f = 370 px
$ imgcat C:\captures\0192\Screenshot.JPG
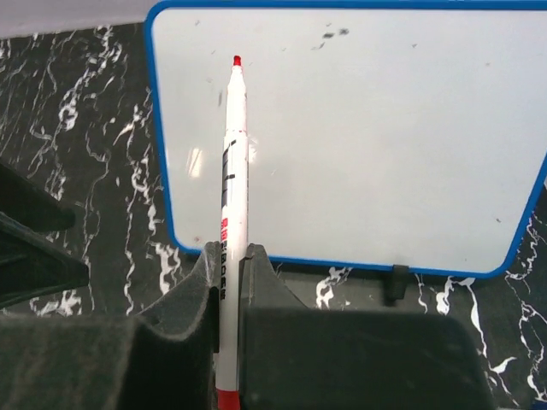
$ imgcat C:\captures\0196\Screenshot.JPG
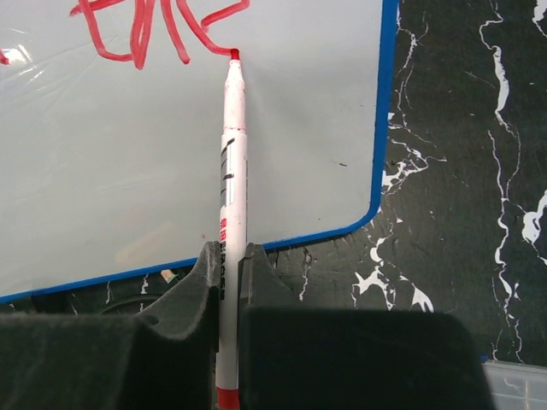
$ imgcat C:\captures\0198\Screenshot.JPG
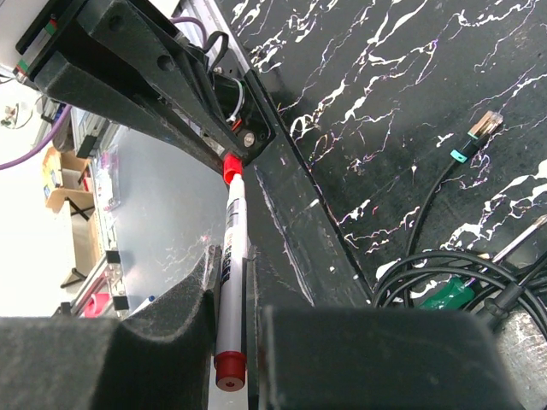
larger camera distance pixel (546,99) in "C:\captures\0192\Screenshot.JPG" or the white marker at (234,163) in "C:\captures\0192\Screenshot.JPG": pixel (546,99) in "C:\captures\0192\Screenshot.JPG"
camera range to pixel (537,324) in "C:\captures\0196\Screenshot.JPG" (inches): 9
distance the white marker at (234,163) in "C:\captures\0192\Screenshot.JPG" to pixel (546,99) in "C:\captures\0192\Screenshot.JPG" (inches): 9
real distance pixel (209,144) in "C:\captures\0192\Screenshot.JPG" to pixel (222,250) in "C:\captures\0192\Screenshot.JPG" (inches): 7
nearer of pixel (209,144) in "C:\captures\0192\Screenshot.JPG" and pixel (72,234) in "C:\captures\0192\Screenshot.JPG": pixel (209,144) in "C:\captures\0192\Screenshot.JPG"
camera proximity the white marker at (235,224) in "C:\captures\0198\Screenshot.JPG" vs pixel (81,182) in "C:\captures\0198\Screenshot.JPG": white marker at (235,224) in "C:\captures\0198\Screenshot.JPG"
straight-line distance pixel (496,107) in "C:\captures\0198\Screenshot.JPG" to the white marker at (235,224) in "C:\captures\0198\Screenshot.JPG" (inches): 10
